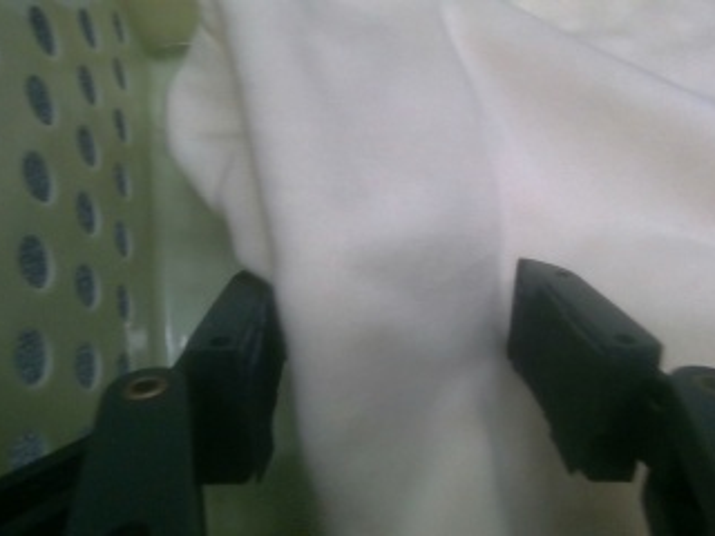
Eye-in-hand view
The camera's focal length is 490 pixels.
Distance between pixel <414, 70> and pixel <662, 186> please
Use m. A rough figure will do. 0.06m.
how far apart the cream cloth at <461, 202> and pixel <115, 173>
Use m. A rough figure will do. 0.08m.
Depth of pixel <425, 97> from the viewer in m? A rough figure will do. 0.09m.
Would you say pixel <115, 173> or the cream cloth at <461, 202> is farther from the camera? Pixel <115, 173>.
